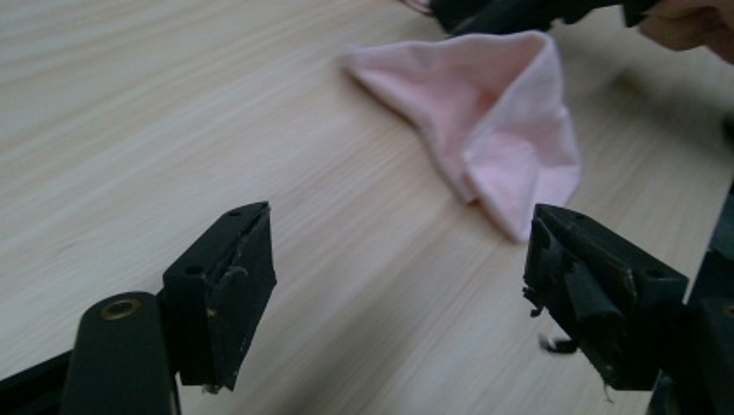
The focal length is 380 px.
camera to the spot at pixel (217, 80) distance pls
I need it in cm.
The distance between the lens and the spot at pixel (217, 80) is 16.2 cm.
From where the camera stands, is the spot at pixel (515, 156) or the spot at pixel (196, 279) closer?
In the comparison between the spot at pixel (515, 156) and the spot at pixel (196, 279), the closer to the camera is the spot at pixel (196, 279).
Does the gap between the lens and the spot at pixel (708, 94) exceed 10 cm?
Yes.
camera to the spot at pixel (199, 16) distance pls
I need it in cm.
From the viewpoint of this photo, the spot at pixel (199, 16) is 17.7 cm away.
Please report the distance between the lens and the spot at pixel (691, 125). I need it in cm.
Along the camera's viewing axis, the spot at pixel (691, 125) is 23.7 cm out.
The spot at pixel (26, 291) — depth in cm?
Looking through the camera, the spot at pixel (26, 291) is about 11.1 cm away.
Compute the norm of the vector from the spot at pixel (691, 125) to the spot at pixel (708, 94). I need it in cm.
Straight-line distance, the spot at pixel (691, 125) to the spot at pixel (708, 94): 4.8 cm.
